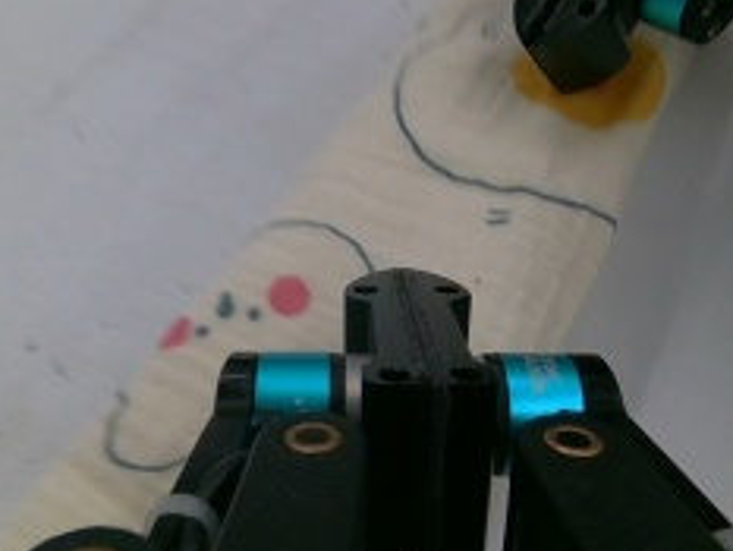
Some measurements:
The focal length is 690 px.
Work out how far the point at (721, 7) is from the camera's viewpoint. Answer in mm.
132 millimeters
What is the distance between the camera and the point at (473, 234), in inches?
5.1 inches
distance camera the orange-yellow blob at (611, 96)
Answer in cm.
15.5 centimeters
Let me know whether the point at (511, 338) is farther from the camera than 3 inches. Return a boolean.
true
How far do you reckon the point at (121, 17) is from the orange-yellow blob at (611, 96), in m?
0.144 meters
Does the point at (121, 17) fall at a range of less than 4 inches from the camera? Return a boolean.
false
